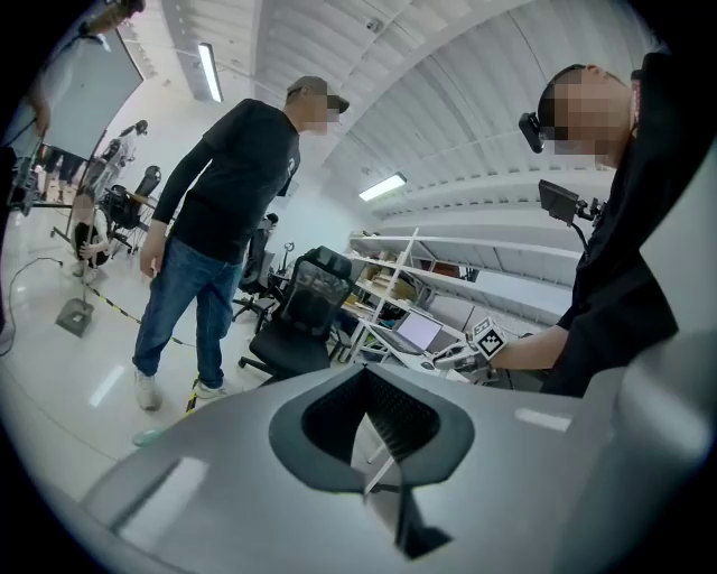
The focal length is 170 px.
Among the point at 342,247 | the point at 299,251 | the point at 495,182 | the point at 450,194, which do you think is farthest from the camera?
the point at 342,247

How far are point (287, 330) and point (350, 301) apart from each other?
938 millimetres

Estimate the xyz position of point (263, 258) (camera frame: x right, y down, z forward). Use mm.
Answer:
(-1040, -289, 1660)

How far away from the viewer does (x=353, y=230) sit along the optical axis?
12.077 feet

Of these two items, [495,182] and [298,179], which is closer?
[495,182]

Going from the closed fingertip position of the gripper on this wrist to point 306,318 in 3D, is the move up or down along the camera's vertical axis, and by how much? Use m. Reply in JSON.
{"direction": "down", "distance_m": 0.214}

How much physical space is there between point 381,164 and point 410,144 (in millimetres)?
729

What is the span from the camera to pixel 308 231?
3135 millimetres

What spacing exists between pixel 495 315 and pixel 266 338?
312.8 cm

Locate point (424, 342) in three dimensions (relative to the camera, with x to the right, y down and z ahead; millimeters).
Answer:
(458, 416, 1151)

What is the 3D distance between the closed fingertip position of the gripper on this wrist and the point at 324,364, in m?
1.02

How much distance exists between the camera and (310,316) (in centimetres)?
129.9

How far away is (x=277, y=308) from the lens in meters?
1.22

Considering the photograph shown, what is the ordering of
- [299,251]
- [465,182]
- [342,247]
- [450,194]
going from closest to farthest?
[465,182], [450,194], [299,251], [342,247]

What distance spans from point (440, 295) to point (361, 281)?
181.0 cm

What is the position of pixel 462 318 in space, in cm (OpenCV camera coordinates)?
(185.2, 61.7, 279.8)

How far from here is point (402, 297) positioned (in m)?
2.20

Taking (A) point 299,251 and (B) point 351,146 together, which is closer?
(B) point 351,146

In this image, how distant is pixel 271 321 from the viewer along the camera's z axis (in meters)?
1.16

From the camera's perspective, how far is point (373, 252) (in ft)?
10.89

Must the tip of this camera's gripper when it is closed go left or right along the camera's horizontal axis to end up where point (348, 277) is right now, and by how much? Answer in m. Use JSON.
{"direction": "left", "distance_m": 0.106}

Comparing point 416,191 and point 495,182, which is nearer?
point 495,182

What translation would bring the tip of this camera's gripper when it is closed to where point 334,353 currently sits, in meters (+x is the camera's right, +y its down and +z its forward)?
(-0.199, 0.442, 1.056)

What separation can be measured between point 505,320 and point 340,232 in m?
3.49

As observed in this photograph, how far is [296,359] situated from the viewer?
908 mm

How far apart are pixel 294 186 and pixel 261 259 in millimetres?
1960

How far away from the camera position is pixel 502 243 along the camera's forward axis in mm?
1190
